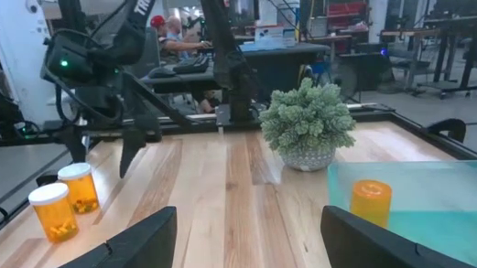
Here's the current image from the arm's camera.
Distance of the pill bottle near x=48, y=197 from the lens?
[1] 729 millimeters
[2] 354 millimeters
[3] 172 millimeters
2
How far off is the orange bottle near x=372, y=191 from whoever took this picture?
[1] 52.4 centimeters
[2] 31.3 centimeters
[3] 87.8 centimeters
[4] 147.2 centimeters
2
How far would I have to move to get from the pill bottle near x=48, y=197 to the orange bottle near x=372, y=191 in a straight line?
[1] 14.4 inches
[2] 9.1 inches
1
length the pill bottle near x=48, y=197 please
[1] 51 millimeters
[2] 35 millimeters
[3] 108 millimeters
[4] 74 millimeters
4
